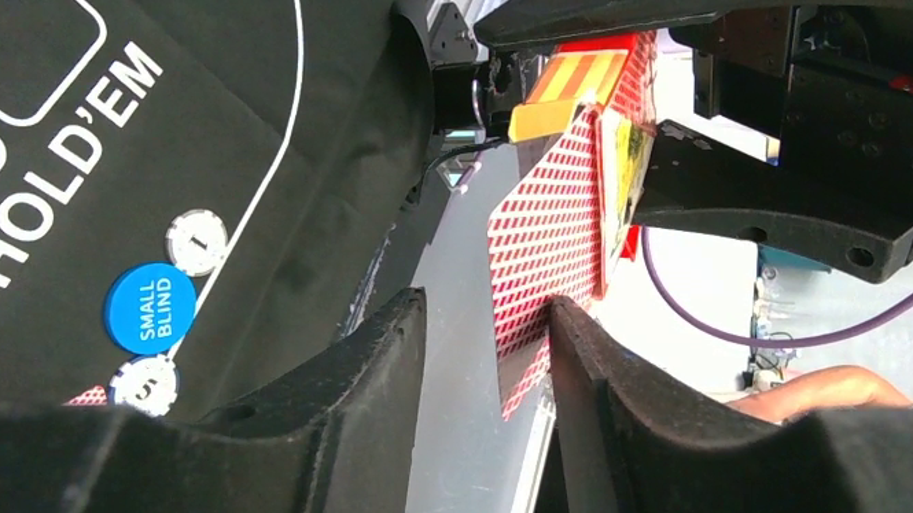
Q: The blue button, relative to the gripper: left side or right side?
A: left
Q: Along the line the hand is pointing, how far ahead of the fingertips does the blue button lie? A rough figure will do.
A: around 9cm
